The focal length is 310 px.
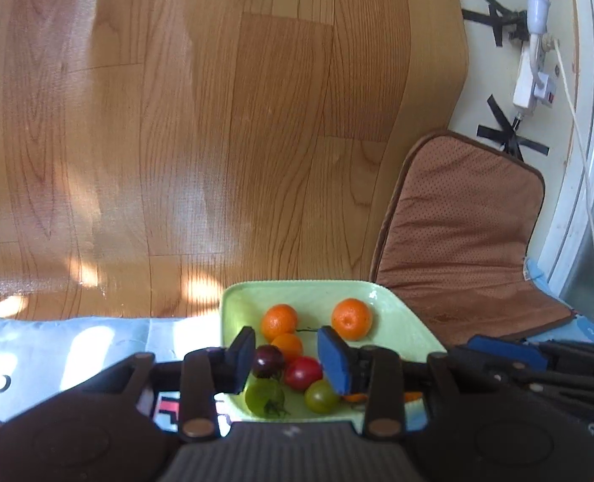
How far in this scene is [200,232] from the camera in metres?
0.340

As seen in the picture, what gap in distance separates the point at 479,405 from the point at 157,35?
340 mm

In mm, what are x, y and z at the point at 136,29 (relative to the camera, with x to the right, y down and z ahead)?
(-151, -206, 221)

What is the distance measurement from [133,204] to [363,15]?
31.6 cm

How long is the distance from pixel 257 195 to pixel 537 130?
1.674 feet

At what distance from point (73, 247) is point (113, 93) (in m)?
0.181

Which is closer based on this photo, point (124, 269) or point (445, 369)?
point (445, 369)

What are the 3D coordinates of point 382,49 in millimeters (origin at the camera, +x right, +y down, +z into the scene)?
(91, -204, 280)

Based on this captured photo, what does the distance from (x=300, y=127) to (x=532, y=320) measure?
40.9 cm

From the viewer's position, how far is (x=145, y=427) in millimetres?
53

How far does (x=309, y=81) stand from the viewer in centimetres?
28.2

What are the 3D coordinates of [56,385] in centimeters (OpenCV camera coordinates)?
(-20.5, 12.0, 18.8)

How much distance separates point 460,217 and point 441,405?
401mm

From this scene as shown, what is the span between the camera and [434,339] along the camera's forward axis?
0.236 m

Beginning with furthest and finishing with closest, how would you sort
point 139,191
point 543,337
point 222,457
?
point 543,337 → point 139,191 → point 222,457

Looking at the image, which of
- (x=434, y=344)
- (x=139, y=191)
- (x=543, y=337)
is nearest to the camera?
(x=434, y=344)

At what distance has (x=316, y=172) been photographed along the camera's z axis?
0.345 meters

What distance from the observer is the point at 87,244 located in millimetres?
303

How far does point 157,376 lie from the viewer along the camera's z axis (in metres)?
0.083

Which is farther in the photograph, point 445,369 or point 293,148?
point 293,148

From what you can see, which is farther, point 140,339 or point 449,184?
point 449,184

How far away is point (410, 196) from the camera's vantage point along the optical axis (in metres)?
0.374

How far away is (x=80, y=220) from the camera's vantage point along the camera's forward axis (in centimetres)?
29.0
